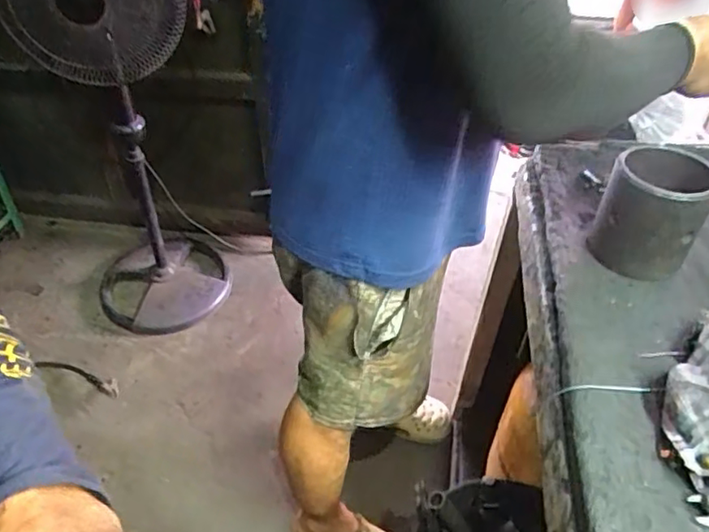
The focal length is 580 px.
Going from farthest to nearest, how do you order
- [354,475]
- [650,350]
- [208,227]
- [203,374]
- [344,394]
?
[208,227] → [203,374] → [354,475] → [344,394] → [650,350]

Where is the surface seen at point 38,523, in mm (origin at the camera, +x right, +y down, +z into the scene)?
(-128, 104, 233)

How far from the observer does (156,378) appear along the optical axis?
171.5 cm

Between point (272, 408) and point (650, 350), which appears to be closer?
point (650, 350)

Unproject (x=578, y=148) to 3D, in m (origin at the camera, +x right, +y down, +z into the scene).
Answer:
(0.368, -0.197, 0.978)

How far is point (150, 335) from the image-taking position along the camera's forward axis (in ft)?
5.794

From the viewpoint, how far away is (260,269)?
1909 millimetres

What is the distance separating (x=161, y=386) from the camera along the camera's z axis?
66.99 inches

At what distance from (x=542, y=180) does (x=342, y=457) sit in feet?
1.892

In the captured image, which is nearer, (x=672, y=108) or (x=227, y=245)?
(x=227, y=245)

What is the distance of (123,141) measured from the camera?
1.541 metres

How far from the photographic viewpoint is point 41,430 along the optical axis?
0.279 metres

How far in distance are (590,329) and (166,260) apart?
4.909ft

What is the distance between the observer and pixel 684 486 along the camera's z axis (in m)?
0.562

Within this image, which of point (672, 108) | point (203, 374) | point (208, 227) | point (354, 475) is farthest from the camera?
point (672, 108)

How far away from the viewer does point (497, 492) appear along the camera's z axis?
97.4 centimetres

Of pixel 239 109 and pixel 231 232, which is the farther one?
pixel 231 232

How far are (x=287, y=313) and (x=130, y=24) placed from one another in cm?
93.1

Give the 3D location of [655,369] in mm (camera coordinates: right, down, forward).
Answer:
(318, 108, 657)

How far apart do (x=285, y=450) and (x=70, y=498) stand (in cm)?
81.7

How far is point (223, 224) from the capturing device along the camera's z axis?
198.7 cm

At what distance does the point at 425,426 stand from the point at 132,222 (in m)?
1.261

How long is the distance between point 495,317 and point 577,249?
43.1 cm
